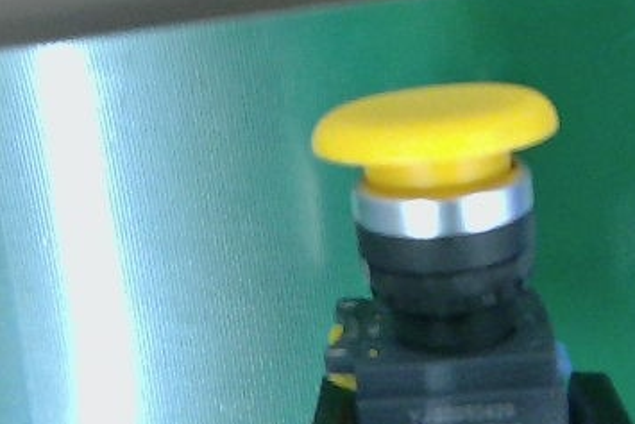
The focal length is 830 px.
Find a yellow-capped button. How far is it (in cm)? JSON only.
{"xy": [428, 140], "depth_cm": 13.1}
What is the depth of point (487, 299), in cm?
13.5
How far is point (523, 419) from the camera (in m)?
0.132
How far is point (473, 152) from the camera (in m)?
0.131
